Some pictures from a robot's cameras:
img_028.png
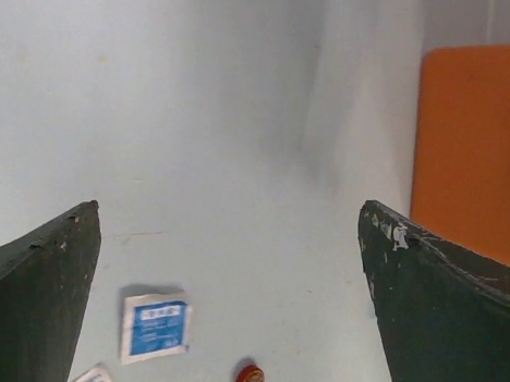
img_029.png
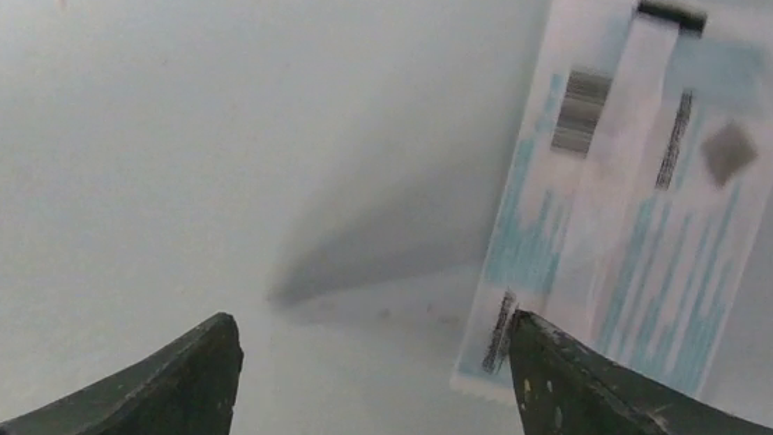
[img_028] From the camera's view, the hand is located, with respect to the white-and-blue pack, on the right.
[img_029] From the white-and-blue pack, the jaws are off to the left as seen in the photo.
